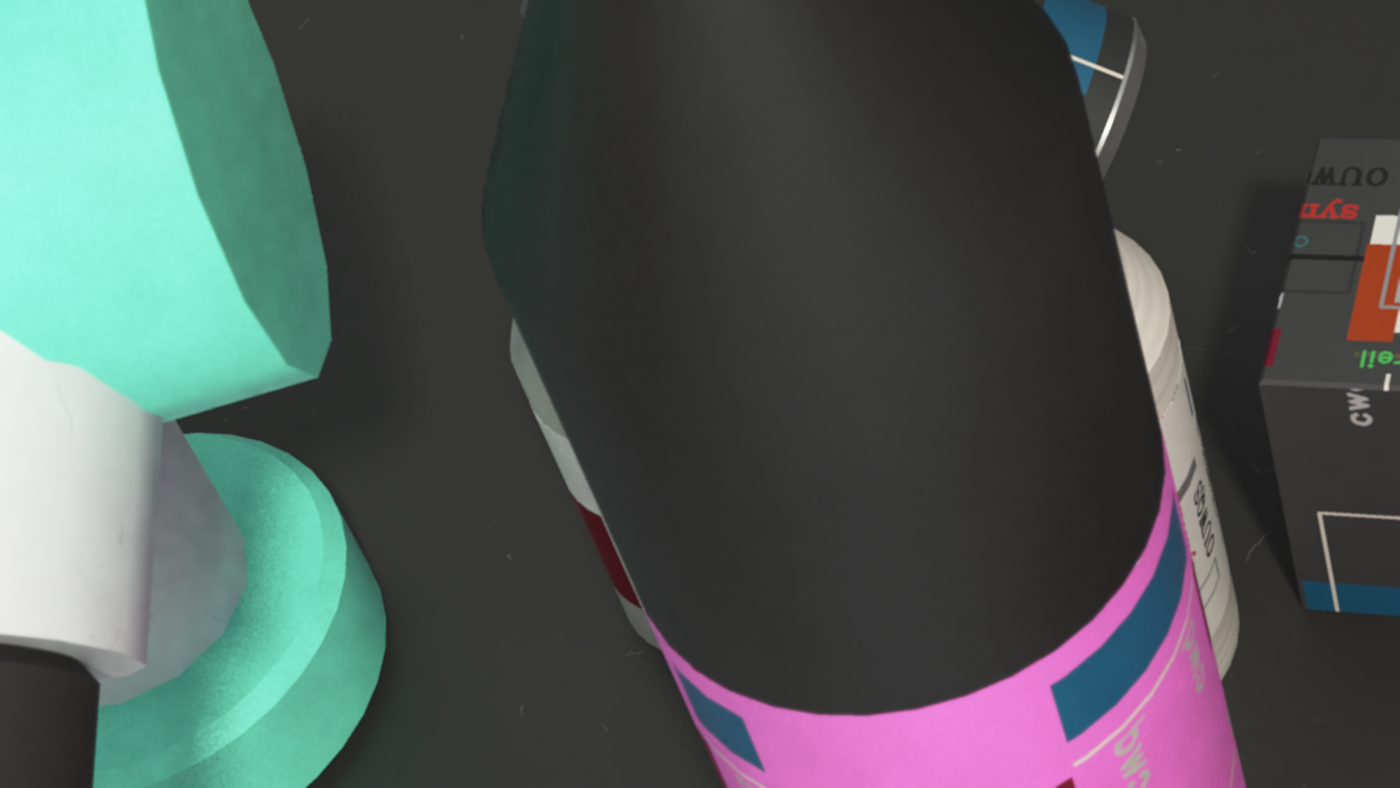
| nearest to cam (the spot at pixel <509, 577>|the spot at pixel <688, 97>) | spot at pixel <688, 97> |
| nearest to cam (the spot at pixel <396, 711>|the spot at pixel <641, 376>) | spot at pixel <641, 376> |
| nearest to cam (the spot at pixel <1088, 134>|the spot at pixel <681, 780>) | spot at pixel <1088, 134> |
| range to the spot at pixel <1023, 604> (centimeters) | 45 |
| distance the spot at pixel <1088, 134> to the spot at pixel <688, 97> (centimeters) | 7 |
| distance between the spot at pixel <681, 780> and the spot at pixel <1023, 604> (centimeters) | 22 |
